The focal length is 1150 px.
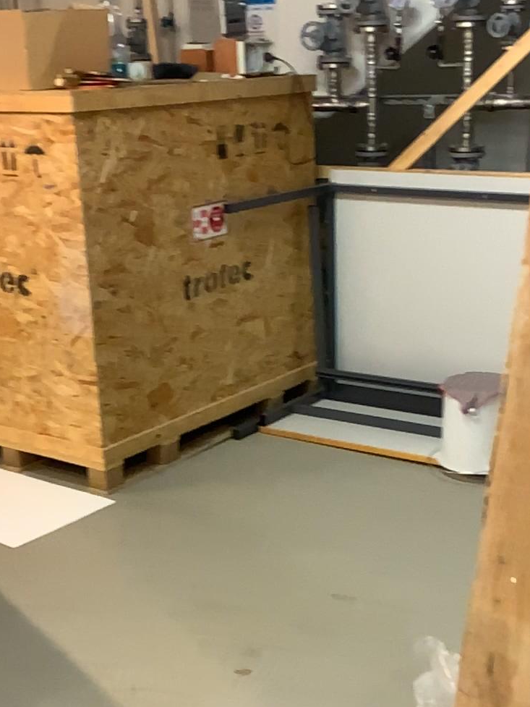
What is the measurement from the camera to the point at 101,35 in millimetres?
4106

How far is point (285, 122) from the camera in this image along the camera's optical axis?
15.7 feet

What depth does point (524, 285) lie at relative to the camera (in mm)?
1849

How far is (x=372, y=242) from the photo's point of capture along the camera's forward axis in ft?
16.2

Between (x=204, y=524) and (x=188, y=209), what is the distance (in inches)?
49.0

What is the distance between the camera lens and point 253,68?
4.87 metres

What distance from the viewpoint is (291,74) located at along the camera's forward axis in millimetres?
4901

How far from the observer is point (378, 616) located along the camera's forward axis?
315 centimetres

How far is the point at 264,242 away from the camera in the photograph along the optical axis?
188 inches

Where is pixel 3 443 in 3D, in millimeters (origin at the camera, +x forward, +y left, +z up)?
(4367, 989, -339)

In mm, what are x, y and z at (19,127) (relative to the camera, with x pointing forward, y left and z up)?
(3943, 824, 756)

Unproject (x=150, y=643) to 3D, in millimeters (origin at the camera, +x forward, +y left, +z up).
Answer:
(3043, 307, -775)

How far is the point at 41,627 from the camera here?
3.14 meters
